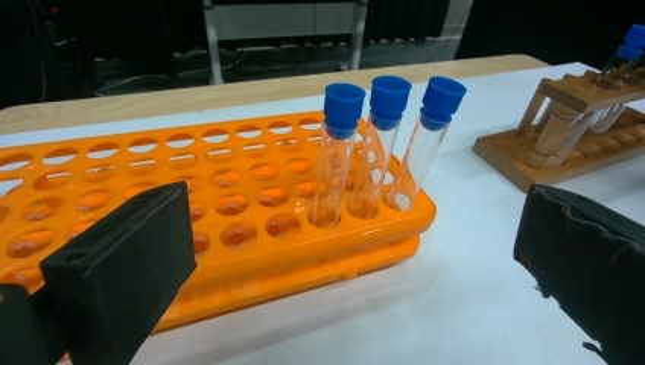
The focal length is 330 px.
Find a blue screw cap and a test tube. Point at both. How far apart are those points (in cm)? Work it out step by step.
Blue screw cap: at (343, 95), depth ≈ 13.1 cm
Test tube: at (444, 92), depth ≈ 13.6 cm
Gap in the image plane ≈ 4.3 cm
Depth gap = 13.6 − 13.1 = 0.5 cm
Total distance = √(gap in the image plane² + depth gap²) = √(4.3² + 0.5²) = 4.3 cm
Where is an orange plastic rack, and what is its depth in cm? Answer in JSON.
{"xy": [242, 161], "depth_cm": 20.6}
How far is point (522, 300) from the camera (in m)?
0.202
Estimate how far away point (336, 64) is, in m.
2.052
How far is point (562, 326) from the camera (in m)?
0.191
